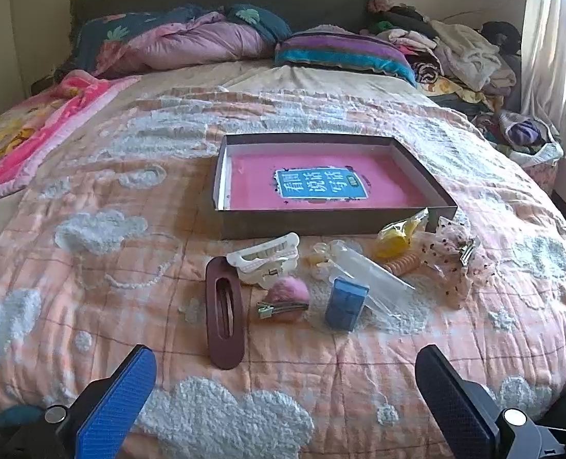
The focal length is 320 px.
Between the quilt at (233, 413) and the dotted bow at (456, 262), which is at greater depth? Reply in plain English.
The farther one is the dotted bow.
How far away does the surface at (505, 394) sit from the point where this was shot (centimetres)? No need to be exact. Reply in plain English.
The surface at (505, 394) sits about 23 cm away.
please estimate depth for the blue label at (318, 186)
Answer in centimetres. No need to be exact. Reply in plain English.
44 cm or so.
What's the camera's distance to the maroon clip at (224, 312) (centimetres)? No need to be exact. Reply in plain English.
The maroon clip at (224, 312) sits about 27 cm away.
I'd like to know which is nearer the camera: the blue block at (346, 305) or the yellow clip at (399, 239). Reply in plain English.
Going with the blue block.
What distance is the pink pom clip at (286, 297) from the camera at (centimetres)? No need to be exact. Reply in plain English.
27 cm.
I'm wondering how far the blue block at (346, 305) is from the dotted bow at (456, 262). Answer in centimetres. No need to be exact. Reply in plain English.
Close to 14 cm.
